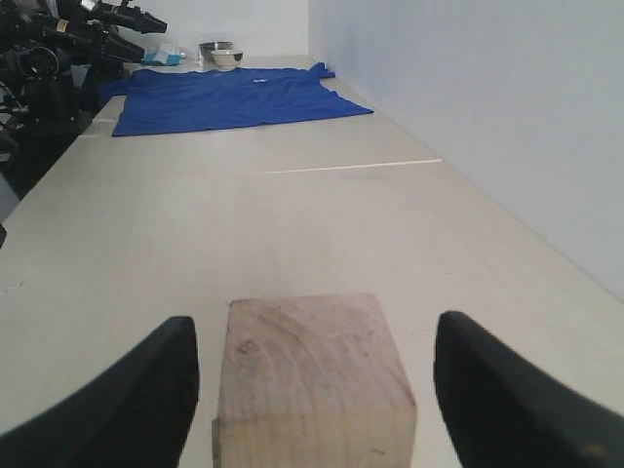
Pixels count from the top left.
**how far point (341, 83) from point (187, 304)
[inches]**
44.4 inches

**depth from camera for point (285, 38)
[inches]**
77.5 inches

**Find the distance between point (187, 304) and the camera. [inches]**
19.7 inches

